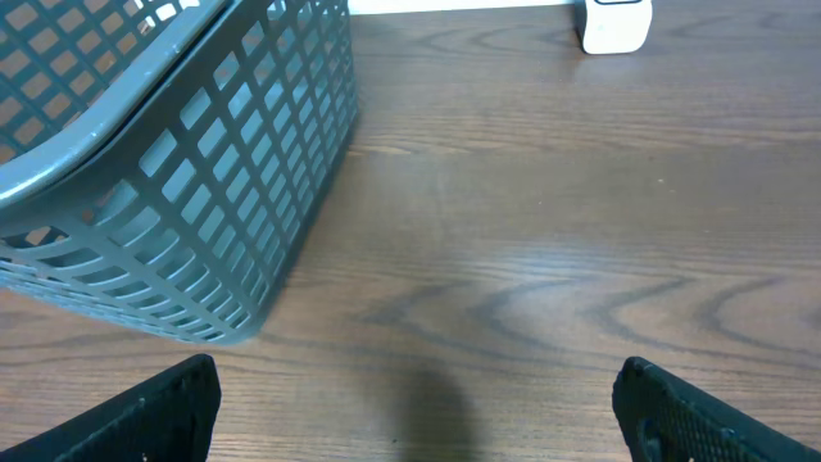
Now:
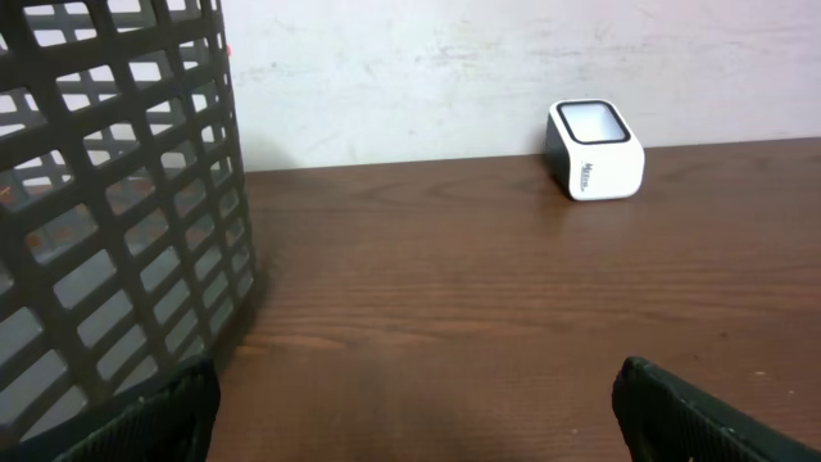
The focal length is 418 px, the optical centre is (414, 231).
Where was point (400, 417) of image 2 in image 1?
[444, 191]
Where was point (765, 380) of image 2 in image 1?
[662, 185]
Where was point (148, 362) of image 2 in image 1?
[319, 153]
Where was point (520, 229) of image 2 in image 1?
[538, 76]
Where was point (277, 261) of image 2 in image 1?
[362, 96]
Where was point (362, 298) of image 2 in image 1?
[421, 124]
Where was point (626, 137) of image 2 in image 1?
[639, 0]
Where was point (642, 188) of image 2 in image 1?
[644, 45]
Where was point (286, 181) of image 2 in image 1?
[357, 26]
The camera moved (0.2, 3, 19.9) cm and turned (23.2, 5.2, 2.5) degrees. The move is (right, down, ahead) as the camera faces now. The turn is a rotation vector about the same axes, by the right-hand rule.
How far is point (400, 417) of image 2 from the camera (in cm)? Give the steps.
Match in image 1: (444, 191)
Lens distortion: small
Corrected for the turn = (444, 191) rotated by (-23.2, -5.2, -2.5) degrees = (408, 364)
Disparity in y = 364 − 417 = -53 px
Pixels from centre = 364 − 231 = 133 px
Depth = (focal length × move down − pixels from centre × move ahead) ÷ disparity = (418 × 3 − 133 × 19.9) ÷ (-53) = (1254 − 2646.7) ÷ (-53) = -1392.7 ÷ (-53) = 26.3 cm
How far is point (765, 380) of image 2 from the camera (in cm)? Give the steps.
Match in image 1: (662, 185)
Lens distortion: small
Corrected for the turn = (662, 185) rotated by (-23.2, -5.2, -2.5) degrees = (622, 346)
Disparity in x = 622 − 765 = -143 px
Pixels from centre = 622 − 414 = 208 px
Depth = (focal length × move right − pixels from centre × move ahead) ÷ disparity = (418 × 0.2 − 208 × 19.9) ÷ (-143) = (83.6 − 4139.2) ÷ (-143) = -4055.6 ÷ (-143) = 28.4 cm
